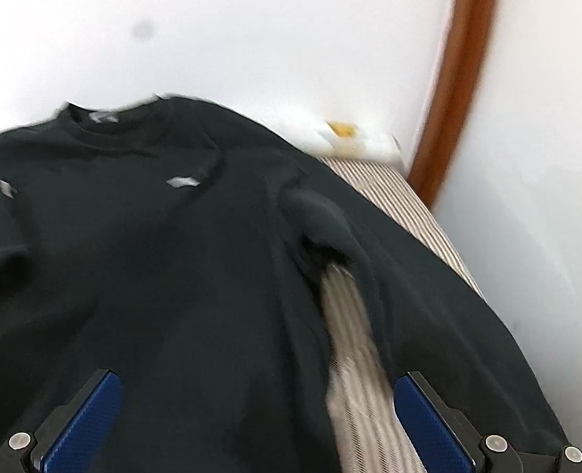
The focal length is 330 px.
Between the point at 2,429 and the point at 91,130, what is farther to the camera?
the point at 91,130

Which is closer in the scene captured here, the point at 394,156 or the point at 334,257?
the point at 334,257

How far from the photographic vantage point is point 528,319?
0.348m

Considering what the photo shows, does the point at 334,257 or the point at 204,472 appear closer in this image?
the point at 204,472

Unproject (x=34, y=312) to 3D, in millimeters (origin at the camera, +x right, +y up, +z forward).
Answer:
(-197, -54, 193)

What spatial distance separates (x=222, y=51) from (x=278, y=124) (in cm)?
13.8

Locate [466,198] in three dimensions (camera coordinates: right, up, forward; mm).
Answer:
(286, 68, 481)

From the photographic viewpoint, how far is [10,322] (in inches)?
7.07

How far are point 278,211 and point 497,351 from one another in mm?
244

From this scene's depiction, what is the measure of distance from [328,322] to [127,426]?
0.161 m

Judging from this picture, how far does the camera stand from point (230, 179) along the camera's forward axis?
0.371m

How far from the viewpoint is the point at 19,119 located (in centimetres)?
38.7

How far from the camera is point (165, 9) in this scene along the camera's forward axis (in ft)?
1.176

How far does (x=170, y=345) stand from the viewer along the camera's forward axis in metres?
0.197

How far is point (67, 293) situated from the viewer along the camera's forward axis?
0.705 feet

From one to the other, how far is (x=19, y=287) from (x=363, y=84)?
0.521 m

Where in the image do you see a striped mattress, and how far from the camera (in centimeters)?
(387,453), 16.8 centimeters

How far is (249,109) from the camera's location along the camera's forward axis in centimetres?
47.4
